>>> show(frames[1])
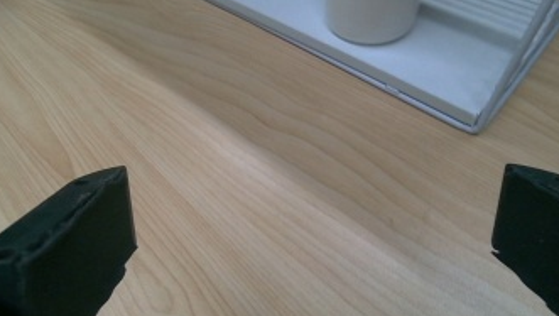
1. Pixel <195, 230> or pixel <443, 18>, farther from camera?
Pixel <443, 18>.
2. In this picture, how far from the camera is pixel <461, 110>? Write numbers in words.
Twenty-two centimetres.
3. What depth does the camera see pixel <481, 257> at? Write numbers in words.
Eighteen centimetres.
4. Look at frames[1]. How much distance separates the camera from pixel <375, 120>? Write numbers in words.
Twenty-four centimetres.
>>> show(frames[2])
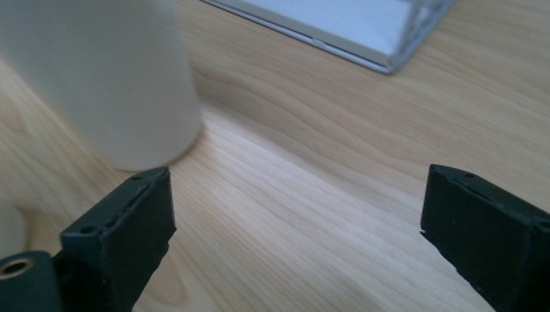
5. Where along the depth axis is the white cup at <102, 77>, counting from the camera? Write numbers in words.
Twelve centimetres.
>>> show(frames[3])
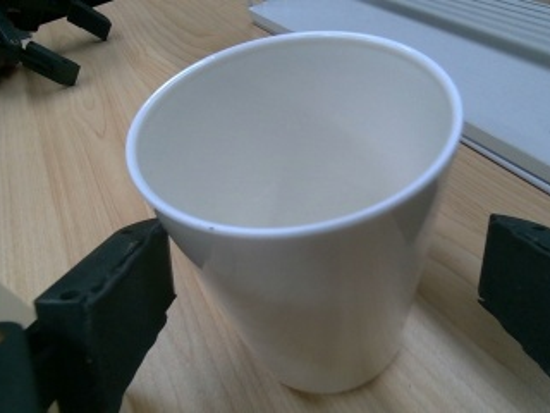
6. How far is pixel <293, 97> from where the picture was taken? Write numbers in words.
Eleven centimetres.
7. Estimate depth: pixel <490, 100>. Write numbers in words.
Twenty-one centimetres.
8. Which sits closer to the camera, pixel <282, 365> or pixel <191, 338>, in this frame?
Pixel <282, 365>.
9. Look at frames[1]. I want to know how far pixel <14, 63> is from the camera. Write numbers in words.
Twenty-nine centimetres.
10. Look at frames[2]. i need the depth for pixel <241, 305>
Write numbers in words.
Twelve centimetres.
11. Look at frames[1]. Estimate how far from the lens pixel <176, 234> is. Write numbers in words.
Nineteen centimetres.
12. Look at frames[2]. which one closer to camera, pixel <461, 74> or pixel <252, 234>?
Pixel <252, 234>.
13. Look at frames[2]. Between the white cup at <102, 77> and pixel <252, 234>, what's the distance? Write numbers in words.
Nine centimetres.
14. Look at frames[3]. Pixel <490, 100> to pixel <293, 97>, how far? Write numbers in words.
Fifteen centimetres.
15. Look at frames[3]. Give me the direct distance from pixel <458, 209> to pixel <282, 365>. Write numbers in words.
Twelve centimetres.
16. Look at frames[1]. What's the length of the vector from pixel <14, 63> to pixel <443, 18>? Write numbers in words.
Thirty-four centimetres.
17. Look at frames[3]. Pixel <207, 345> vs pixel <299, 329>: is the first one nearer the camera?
No.
